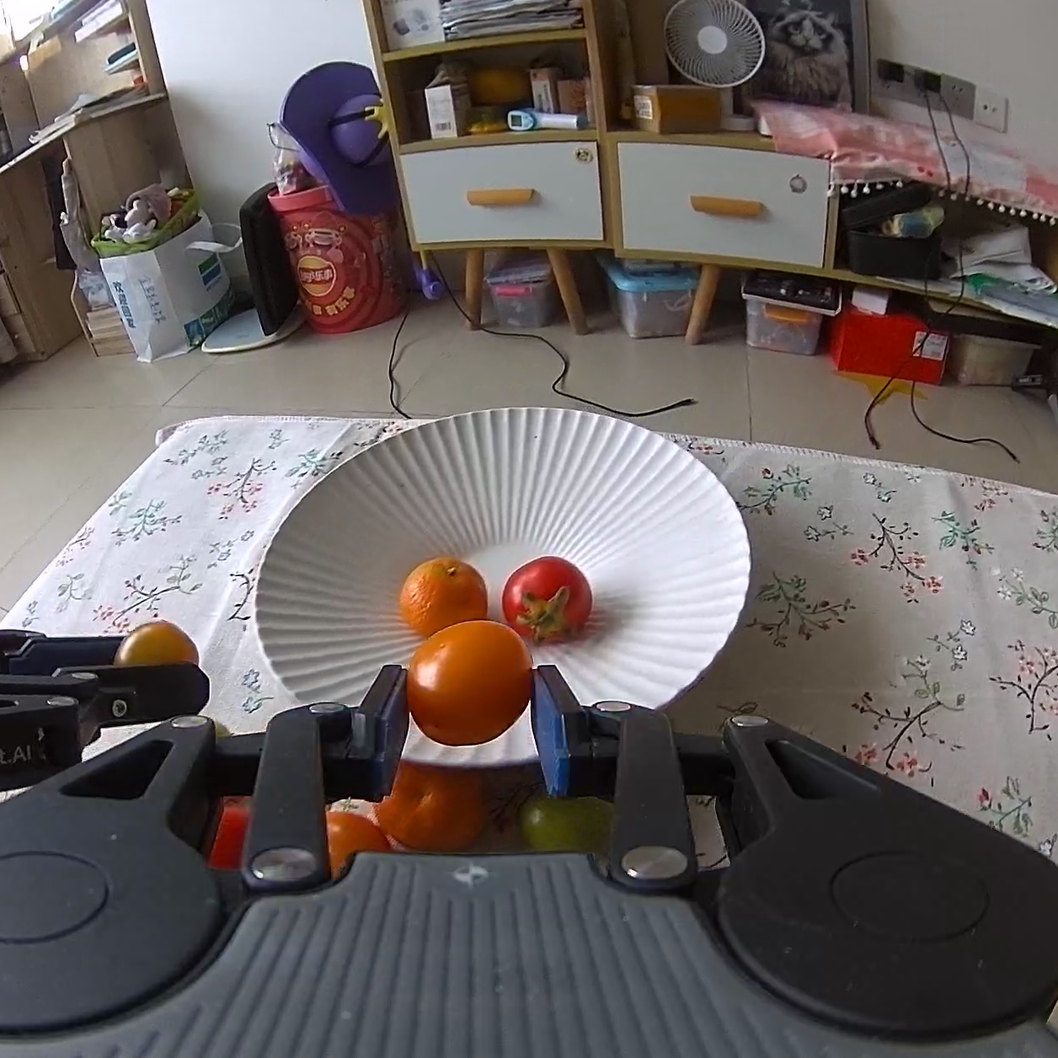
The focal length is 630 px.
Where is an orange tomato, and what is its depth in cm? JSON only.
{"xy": [471, 679], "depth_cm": 13.6}
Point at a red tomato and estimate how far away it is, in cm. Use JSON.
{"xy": [546, 595], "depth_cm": 23.7}
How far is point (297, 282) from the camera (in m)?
1.281
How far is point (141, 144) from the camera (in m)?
1.304
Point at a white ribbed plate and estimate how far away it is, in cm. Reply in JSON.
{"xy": [504, 489], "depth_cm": 31.6}
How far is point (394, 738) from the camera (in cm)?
11.3
